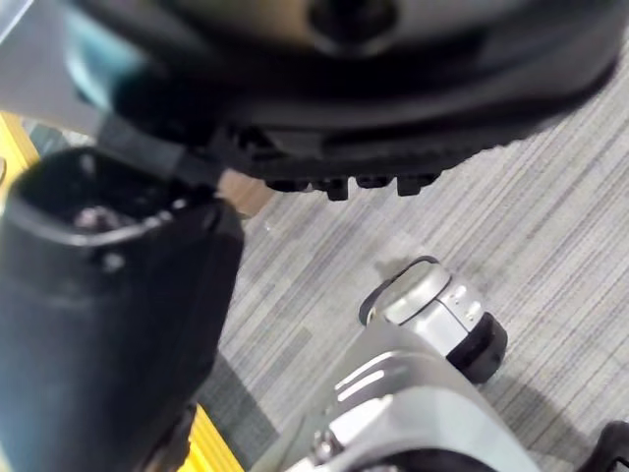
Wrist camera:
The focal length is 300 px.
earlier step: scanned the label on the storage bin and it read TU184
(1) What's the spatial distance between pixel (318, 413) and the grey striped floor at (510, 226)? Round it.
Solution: About 56 cm apart.
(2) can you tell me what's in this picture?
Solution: a close-up view past black and silver machine parts, looking down at a grey striped floor with a bit of yellow along the left side.
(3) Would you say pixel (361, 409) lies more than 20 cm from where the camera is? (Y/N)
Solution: N
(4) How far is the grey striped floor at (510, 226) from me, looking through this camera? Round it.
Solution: 55 cm, roughly.
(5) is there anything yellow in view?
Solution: yes, there is
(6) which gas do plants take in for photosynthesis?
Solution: carbon dioxide
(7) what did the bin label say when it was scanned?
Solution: TU184
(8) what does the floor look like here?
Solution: grey with thin stripes
